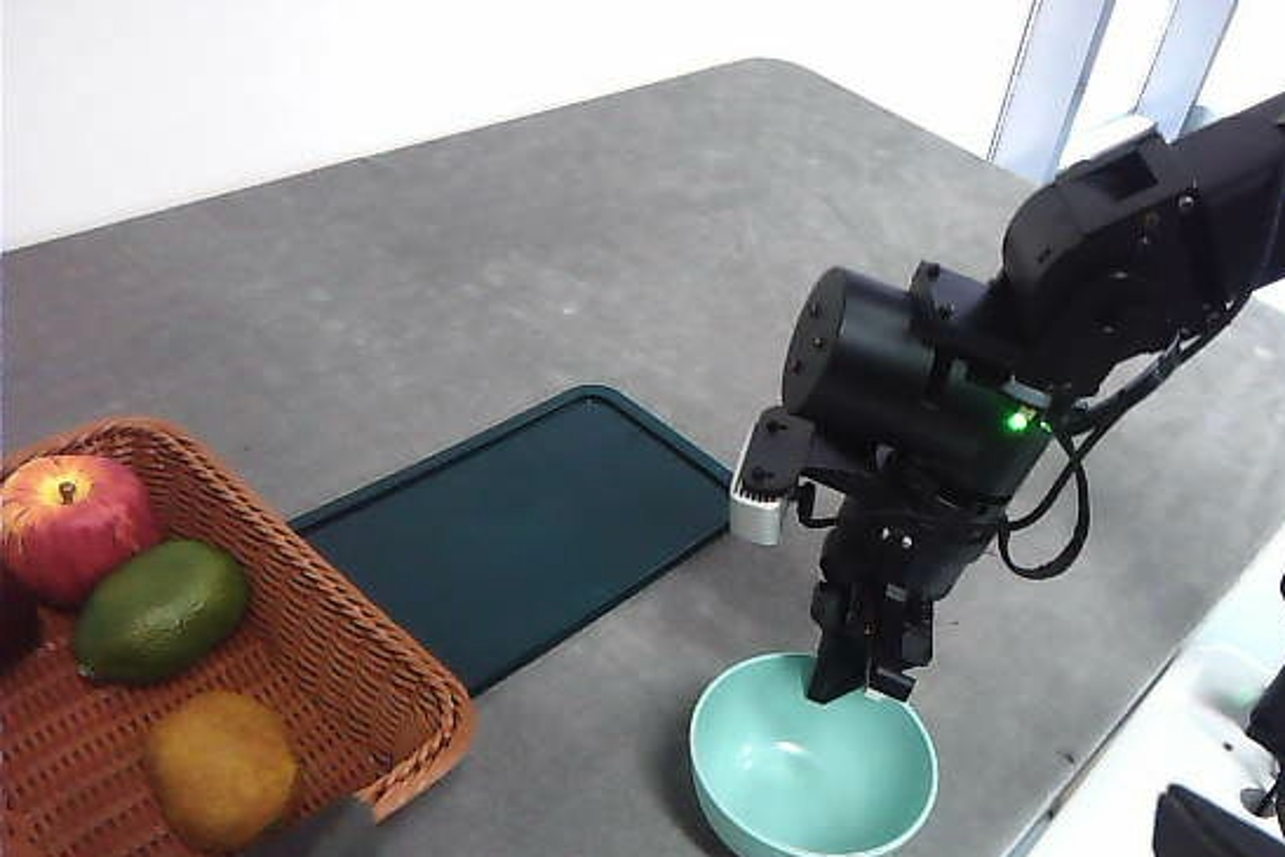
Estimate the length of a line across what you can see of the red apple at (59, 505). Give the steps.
True span ≈ 6.6 cm
Endpoints: (26, 462), (110, 570)
Span in pixels = √((110 - 26)² + (570 - 462)²) = 137 px
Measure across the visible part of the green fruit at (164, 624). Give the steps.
True span ≈ 5.4 cm
Endpoints: (124, 567), (191, 663)
Span in pixels = √((191 - 124)² + (663 - 567)²) = 117 px
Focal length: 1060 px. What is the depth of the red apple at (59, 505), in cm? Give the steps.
Depth = focal length × true span / span in pixels = 1060 × 6.6 / 137 = 51.1 cm
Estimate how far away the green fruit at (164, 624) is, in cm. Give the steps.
Depth = focal length × true span / span in pixels = 1060 × 5.4 / 117 = 48.9 cm
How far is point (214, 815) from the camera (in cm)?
44.2
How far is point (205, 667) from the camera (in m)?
0.533
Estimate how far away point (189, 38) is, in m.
0.777
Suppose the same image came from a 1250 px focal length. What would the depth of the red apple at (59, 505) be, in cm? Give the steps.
Depth = focal length × true span / span in pixels = 1250 × 6.6 / 137 = 60.2 cm
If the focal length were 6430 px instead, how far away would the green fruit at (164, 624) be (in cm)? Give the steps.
Depth = focal length × true span / span in pixels = 6430 × 5.4 / 117 = 296.8 cm
